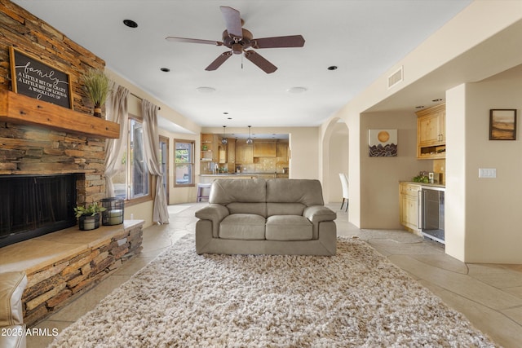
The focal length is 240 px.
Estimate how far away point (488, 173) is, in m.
3.074
